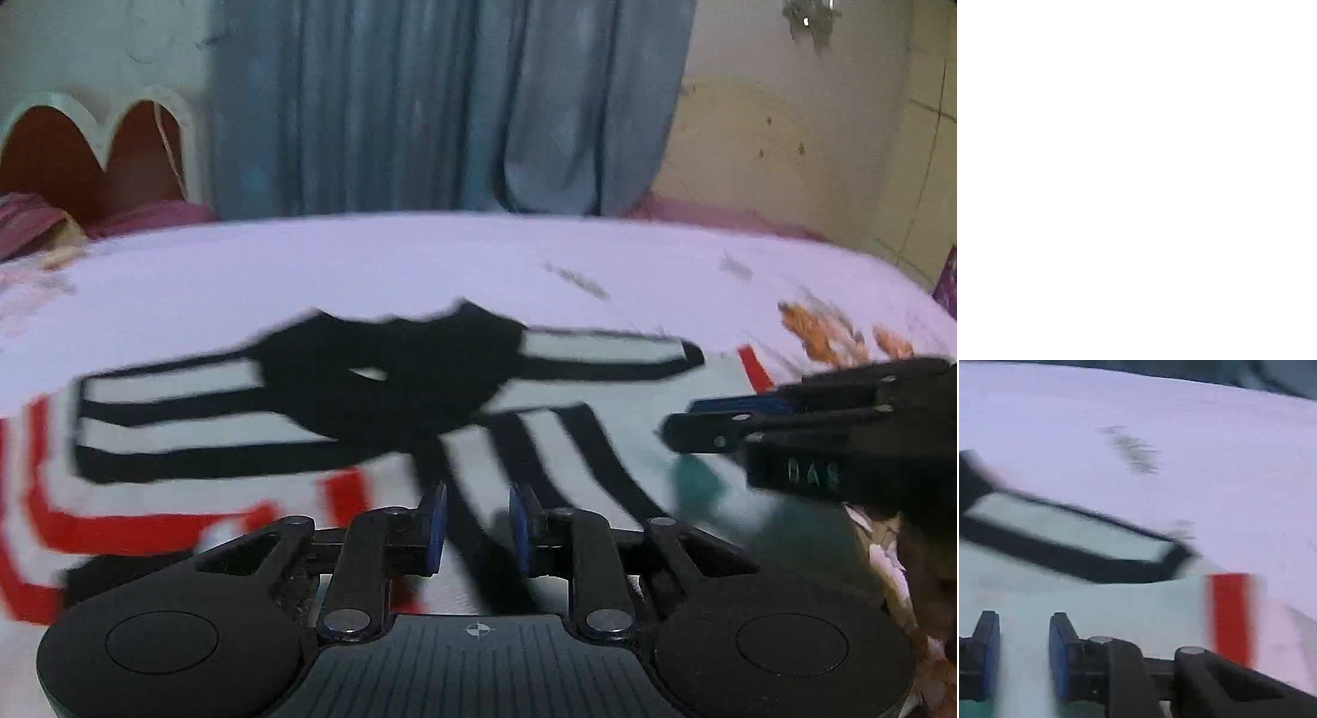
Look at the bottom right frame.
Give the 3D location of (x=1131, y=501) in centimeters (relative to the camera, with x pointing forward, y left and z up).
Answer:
(25.0, 0.4, 2.2)

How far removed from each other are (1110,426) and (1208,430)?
7.6 centimetres

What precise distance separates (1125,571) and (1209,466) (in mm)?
112

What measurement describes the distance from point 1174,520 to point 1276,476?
9.3 centimetres

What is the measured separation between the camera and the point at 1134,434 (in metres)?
0.306

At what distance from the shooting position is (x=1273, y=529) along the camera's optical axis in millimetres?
244

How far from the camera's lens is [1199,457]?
0.289m

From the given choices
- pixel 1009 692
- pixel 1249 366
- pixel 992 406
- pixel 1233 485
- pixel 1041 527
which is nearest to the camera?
pixel 1009 692

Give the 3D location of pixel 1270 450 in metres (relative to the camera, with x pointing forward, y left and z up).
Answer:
(0.303, -0.104, 0.064)

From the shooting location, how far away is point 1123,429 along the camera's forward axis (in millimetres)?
308

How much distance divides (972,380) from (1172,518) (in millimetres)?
262

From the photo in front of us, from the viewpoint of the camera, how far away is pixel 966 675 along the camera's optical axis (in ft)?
0.278

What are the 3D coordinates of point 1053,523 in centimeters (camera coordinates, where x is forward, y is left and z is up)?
(22.9, 4.7, 0.9)

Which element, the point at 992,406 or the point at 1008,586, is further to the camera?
the point at 992,406

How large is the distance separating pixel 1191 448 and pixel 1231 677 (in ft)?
0.758

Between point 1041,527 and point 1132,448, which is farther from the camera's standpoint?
point 1132,448

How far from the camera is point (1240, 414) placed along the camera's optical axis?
338 mm

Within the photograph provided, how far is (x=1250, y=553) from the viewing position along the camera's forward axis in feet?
0.750

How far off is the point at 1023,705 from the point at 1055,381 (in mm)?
312

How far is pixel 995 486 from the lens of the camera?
248mm

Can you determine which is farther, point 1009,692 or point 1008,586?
point 1008,586

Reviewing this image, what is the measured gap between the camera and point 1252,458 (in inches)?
11.55

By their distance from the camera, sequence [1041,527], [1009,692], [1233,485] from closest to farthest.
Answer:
1. [1009,692]
2. [1041,527]
3. [1233,485]
